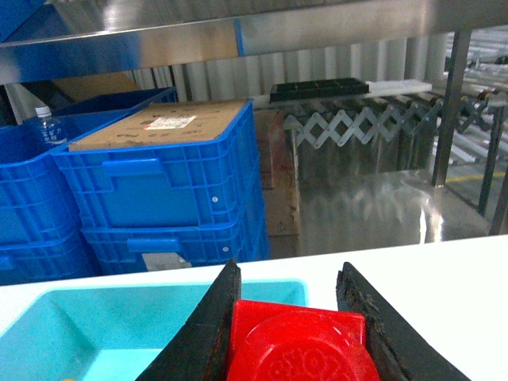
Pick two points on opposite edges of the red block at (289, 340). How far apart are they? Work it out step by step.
Actual size ≈ 3.2 cm
Edge pixels: (231, 340), (365, 340)
Size in the image = 365 - 231 = 134 px
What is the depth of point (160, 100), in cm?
113.4
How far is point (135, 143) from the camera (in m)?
0.565
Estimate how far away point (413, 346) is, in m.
0.067
